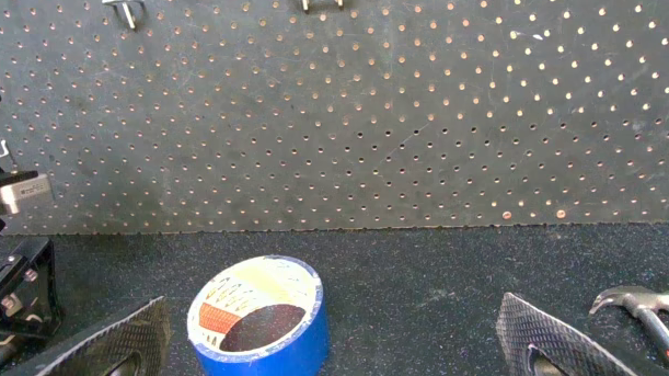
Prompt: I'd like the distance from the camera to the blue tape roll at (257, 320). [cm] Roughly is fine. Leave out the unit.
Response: 29

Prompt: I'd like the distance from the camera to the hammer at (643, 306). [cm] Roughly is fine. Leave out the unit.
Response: 25

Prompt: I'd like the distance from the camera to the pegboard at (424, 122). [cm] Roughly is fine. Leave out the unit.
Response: 32

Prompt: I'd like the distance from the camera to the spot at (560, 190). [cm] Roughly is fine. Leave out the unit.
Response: 34

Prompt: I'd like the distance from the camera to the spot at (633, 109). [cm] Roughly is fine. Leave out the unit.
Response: 30

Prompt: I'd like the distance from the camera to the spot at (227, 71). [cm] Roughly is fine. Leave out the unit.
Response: 32

